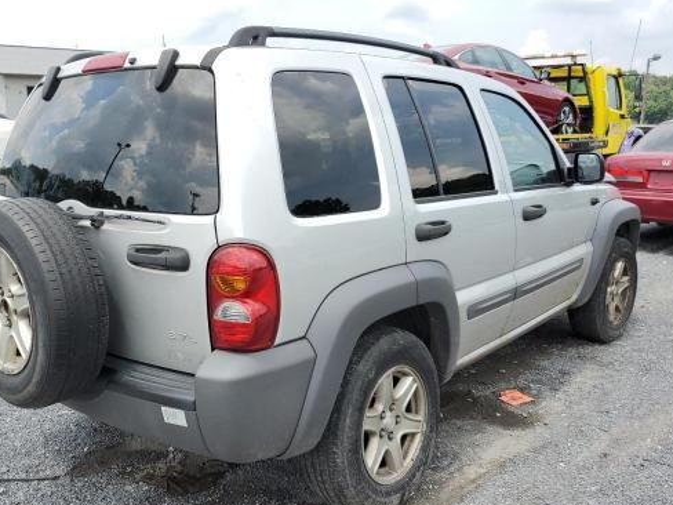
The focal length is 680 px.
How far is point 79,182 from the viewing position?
8.77 ft

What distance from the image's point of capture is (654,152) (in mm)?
8375

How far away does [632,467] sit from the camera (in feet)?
10.6

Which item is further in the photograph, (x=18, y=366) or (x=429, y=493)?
(x=429, y=493)

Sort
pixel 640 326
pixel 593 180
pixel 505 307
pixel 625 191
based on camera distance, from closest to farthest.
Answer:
pixel 505 307
pixel 593 180
pixel 640 326
pixel 625 191

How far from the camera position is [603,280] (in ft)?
15.6

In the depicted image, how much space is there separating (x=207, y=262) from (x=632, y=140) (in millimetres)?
15003

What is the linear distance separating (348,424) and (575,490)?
120 cm

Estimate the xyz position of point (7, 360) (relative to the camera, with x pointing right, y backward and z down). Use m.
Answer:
(-1.27, -2.58, 0.42)

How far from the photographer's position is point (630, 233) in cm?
513

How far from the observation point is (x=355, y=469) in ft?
8.57

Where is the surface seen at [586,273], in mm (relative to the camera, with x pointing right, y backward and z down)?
(1645, -4520, 143)

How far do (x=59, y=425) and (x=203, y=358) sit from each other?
171 cm

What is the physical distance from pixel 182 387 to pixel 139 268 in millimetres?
451

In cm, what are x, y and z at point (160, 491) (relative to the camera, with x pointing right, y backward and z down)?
(-79, -299, 107)

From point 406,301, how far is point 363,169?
21.9 inches

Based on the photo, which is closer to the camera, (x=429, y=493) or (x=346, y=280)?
(x=346, y=280)

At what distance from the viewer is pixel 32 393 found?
2.40 metres

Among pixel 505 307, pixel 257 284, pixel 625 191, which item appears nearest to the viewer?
pixel 257 284

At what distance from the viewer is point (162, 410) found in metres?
2.37

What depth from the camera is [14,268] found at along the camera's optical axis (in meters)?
2.47

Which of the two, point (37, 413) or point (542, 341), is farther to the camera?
point (542, 341)

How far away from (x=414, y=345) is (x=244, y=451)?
0.89 metres
